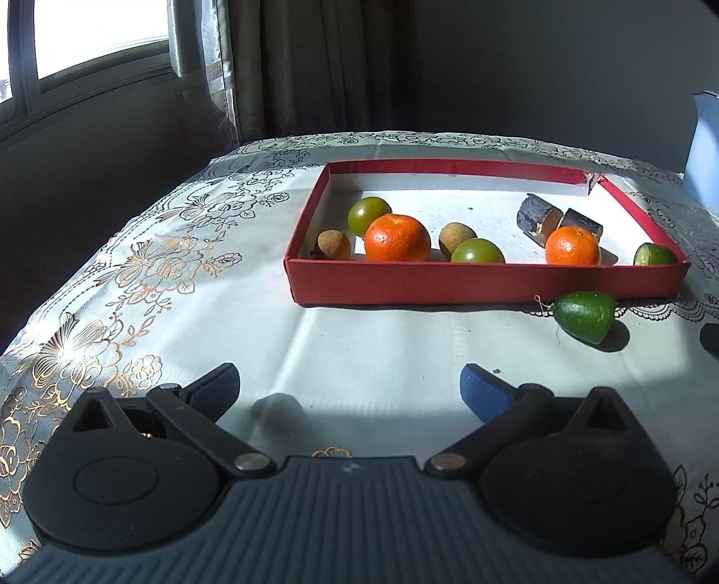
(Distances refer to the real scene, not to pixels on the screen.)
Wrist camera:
Measured point to point, the point at [243, 15] and the point at [543, 533] are 79.4 cm apart.
Of the point at [79, 273] and the point at [88, 107], the one sitting further away is the point at [88, 107].
The direct distance between the point at [88, 107] and the point at [262, 523] works out to 80.8 cm.
The estimated depth of the point at [324, 450] from the camera is 13.0 cm.
The range from the camera to the point at [543, 533] is 3.5 cm.
The distance separating the point at [155, 418] and the point at [324, 450] is roughly 7.5 cm.
The distance from the camera to the point at [155, 418] is 7.9 cm.
The point at [243, 15] sits 49.5 cm from the camera.
